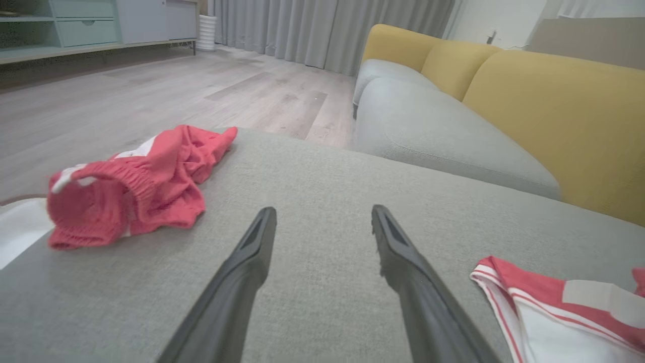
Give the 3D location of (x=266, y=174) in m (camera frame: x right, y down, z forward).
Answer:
(-0.076, -0.025, 0.337)

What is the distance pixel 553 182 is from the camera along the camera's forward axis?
685mm

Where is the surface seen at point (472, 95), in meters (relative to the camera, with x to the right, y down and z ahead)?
(0.885, -0.570, 1.423)

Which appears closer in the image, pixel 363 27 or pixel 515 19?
pixel 515 19

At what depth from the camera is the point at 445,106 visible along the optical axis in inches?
41.83

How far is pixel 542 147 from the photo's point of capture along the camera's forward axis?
829 millimetres

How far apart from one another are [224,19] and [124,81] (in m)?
2.473

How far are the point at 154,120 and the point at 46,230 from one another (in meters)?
1.210

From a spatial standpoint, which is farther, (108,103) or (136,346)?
(108,103)

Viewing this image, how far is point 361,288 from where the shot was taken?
21.6cm

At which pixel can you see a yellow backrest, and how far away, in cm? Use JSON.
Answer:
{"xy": [554, 111], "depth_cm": 82.2}

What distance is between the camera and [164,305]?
181 millimetres

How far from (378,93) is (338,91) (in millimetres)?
1486

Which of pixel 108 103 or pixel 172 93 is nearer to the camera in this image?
pixel 108 103

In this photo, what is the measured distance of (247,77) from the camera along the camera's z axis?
2.258 m

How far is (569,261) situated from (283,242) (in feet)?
1.169

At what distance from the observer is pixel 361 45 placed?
3.359m

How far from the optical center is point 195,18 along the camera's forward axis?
2.415 metres
